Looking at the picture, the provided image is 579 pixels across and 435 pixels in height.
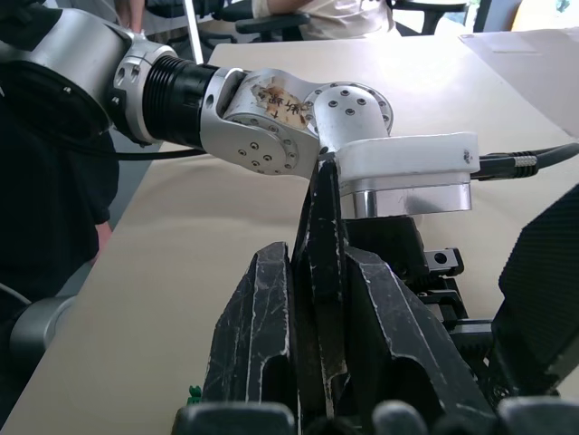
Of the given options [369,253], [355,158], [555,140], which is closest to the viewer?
[369,253]

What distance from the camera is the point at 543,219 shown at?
0.264ft

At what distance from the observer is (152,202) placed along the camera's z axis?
0.281 metres

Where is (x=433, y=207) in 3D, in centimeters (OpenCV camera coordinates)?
(4.6, -0.2, 11.2)

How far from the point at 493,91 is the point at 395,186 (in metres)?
0.360

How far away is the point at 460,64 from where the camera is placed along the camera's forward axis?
44.5cm

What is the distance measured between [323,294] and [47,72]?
0.214 meters

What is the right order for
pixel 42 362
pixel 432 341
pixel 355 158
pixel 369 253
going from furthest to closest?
pixel 42 362, pixel 355 158, pixel 369 253, pixel 432 341

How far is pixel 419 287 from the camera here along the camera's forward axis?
15.7cm

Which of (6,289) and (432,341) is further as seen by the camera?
(6,289)

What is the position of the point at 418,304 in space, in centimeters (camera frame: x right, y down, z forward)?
(2.5, 1.8, 6.8)

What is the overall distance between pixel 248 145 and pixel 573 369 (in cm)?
18.6

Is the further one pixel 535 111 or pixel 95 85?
pixel 535 111

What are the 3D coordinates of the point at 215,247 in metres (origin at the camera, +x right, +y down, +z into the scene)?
(-0.050, 0.024, 0.242)

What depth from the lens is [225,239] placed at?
24.7 centimetres

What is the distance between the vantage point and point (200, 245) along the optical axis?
0.245 m

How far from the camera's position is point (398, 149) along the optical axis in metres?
0.109

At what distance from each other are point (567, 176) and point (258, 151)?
0.235 m

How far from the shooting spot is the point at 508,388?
0.333 feet

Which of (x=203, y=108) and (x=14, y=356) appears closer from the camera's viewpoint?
(x=203, y=108)

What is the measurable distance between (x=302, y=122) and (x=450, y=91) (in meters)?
0.266

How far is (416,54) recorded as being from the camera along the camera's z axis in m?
0.481

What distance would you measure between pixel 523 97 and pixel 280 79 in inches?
11.71
